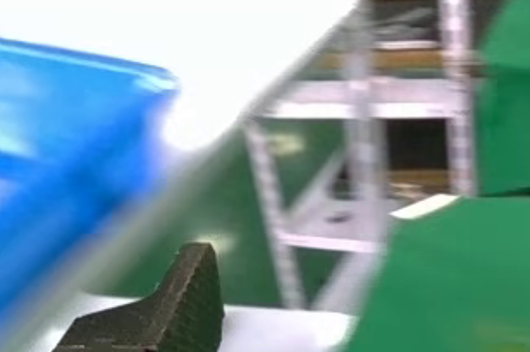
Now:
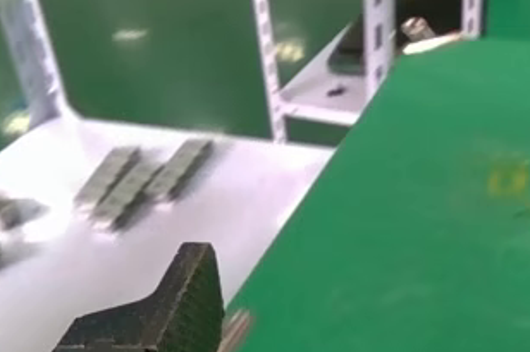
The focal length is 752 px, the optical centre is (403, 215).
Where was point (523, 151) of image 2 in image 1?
[521, 324]
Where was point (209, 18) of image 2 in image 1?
hidden
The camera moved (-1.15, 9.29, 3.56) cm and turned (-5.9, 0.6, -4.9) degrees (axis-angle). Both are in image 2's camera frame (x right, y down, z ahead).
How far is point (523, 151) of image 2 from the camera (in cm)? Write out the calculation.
In image 1: (521, 324)
Lens distortion: small
Without the rotation = (521, 324) rotated by (5.9, -0.6, 4.9) degrees = (505, 255)
Shift in y = 255 − 151 = 104 px
Pixels from centre = 255 − 215 = 40 px
Depth = (focal length × move down − pixels from centre × move ahead) / shift = (752 × 9.29 − 40 × 3.56) / 104 = (6986.08 − 142.4) / 104 = 6843.68 / 104 = 65.8 cm
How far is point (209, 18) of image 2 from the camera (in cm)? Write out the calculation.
In image 1: hidden, so can't triangulate
Depth by eye ≈ 295.3 cm
